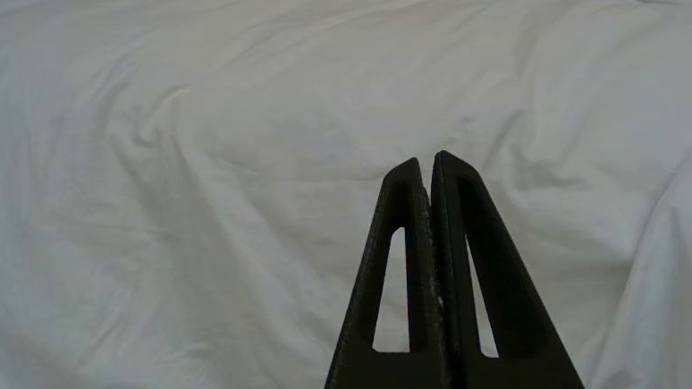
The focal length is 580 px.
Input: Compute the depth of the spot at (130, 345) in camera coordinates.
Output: About 0.483 m.
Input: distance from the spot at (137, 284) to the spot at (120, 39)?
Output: Around 0.248 m.
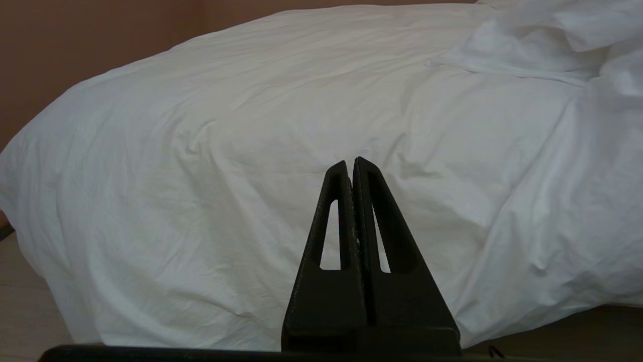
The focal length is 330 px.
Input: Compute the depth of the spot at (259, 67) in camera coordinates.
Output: About 0.703 m.
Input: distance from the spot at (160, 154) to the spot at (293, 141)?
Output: Around 0.209 m.
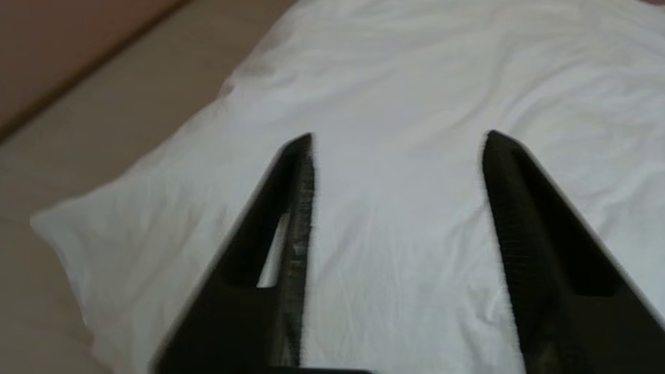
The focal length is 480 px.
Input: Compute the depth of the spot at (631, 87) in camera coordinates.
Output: About 0.961 m.
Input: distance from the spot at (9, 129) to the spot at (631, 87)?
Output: Around 1.527 m.
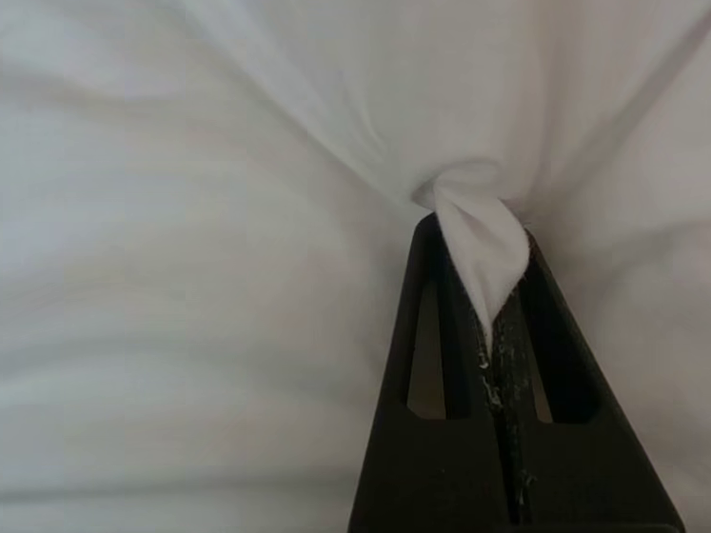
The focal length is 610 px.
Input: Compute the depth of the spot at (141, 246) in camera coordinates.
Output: About 0.166 m.
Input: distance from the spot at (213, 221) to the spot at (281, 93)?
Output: Around 0.038 m.
